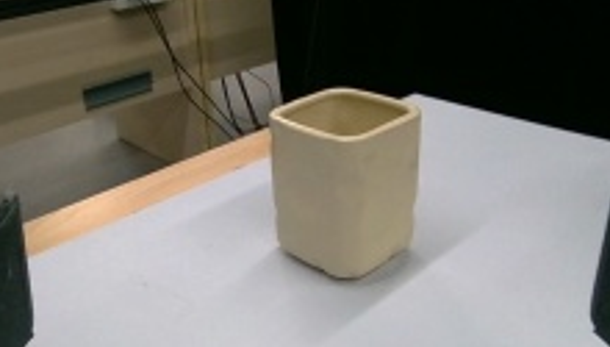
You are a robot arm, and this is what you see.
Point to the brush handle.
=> no brush handle in this image
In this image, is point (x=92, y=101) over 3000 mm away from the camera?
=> no
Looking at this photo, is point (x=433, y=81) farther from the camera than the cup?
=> yes
